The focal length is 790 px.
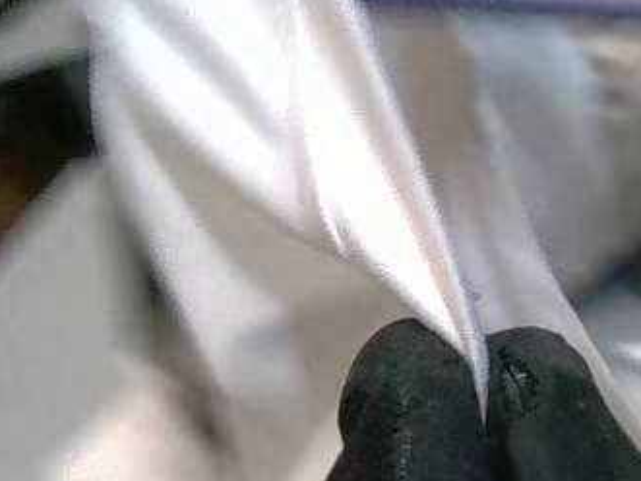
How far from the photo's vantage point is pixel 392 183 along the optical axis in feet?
0.318

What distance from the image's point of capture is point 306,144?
0.109 meters

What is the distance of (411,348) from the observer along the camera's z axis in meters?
0.080

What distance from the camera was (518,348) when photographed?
7.9cm

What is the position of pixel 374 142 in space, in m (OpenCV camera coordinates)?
(0.007, -0.012, 0.100)

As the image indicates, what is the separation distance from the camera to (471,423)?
0.231 feet

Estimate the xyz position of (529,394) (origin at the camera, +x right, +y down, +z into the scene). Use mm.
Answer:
(20, 15, 72)

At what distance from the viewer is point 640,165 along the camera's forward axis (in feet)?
0.869

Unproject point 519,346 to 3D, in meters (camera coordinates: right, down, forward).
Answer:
(0.021, 0.011, 0.079)

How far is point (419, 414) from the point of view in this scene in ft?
0.228

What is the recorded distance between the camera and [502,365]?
7.8 cm

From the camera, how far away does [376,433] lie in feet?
0.224
